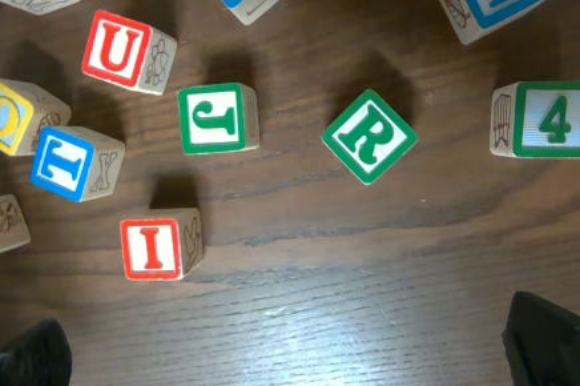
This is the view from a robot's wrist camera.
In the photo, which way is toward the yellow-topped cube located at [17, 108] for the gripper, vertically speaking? up
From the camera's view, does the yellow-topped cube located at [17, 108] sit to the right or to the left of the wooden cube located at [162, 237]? left
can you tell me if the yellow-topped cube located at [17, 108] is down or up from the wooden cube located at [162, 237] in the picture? up
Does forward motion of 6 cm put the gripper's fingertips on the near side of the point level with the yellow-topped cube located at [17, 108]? Yes.
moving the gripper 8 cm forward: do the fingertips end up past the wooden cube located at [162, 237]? No.
